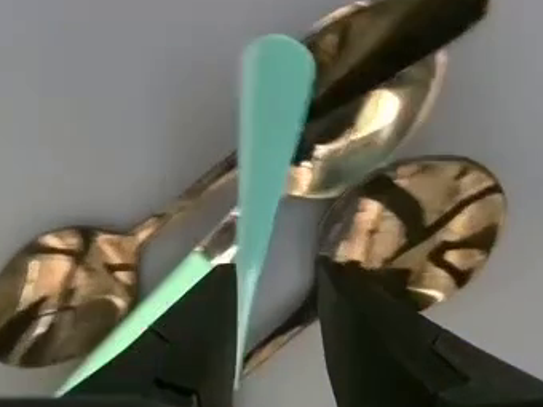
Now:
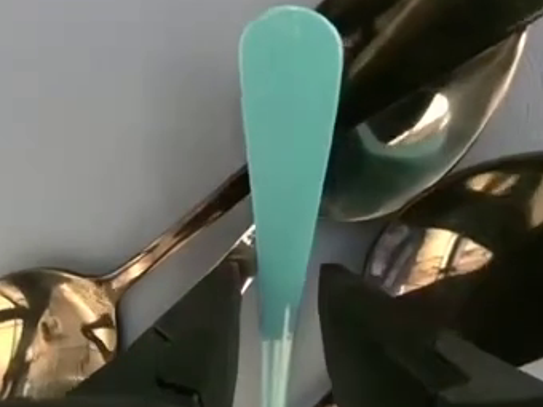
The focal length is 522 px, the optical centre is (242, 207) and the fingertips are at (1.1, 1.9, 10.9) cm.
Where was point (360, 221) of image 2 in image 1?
[316, 198]
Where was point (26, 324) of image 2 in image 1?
[74, 263]
